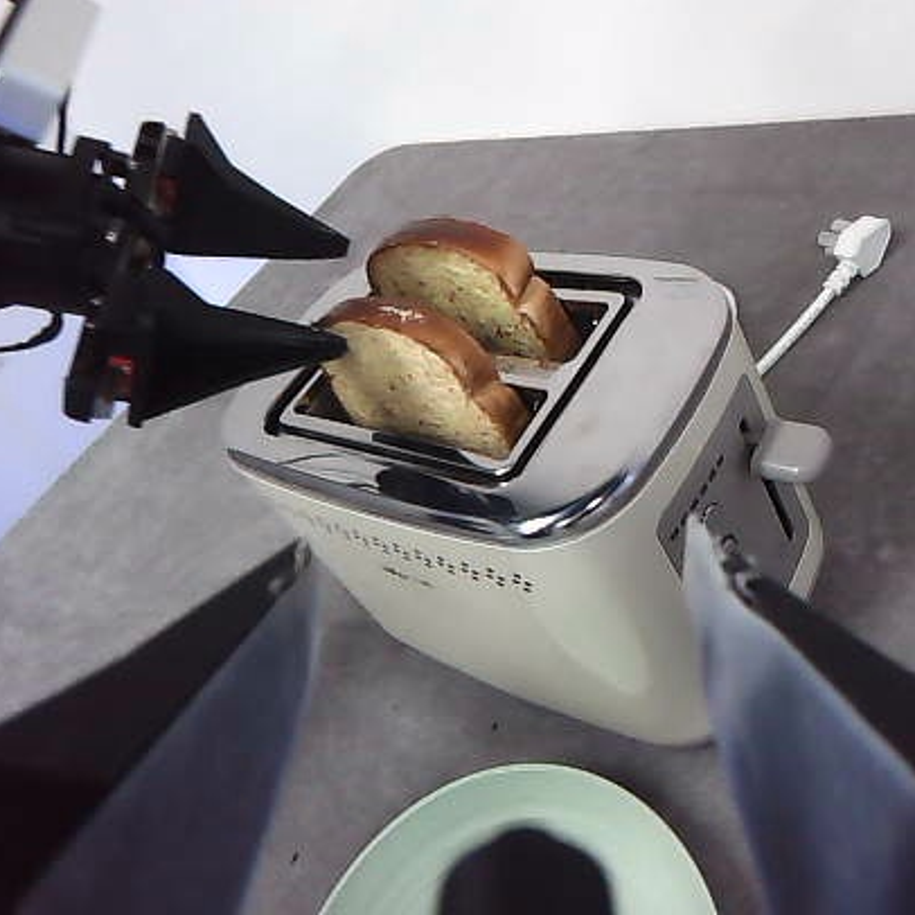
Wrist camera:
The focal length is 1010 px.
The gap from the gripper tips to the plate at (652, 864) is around 359 mm.
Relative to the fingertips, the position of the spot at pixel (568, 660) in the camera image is lower.
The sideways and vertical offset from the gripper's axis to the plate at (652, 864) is 62 mm right and 281 mm down.
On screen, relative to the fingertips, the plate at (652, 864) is lower.
